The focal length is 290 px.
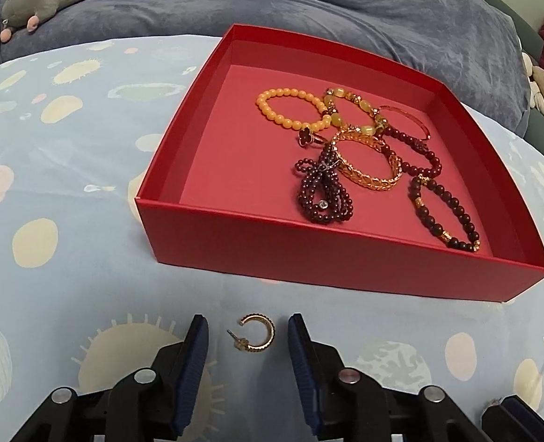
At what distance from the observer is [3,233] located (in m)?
0.121

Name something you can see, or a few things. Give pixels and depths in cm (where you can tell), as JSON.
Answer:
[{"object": "red box", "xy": [341, 266], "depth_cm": 12.3}, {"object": "pale blue sheet", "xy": [27, 205], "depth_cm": 13.6}, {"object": "gold hoop earring", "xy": [257, 334]}]

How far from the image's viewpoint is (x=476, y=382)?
121 millimetres

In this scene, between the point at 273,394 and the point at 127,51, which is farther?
the point at 127,51

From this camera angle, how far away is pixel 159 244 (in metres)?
0.118

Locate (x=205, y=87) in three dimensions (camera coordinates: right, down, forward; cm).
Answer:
(-4.3, -9.0, 17.5)

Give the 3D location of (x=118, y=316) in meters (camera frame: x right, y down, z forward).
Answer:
(-0.070, 0.043, 0.113)

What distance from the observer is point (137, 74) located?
0.810ft

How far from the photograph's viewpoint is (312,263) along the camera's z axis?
122 mm

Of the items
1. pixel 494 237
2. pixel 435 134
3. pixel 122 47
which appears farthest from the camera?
pixel 122 47

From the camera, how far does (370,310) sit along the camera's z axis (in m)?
0.139

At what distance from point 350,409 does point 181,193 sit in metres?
0.137

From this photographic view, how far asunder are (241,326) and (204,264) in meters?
0.033

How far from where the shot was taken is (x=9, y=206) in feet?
0.436

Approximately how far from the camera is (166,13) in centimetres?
60.3

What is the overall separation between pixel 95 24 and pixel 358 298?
0.921m

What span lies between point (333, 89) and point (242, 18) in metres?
0.569

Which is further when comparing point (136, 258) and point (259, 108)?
point (259, 108)
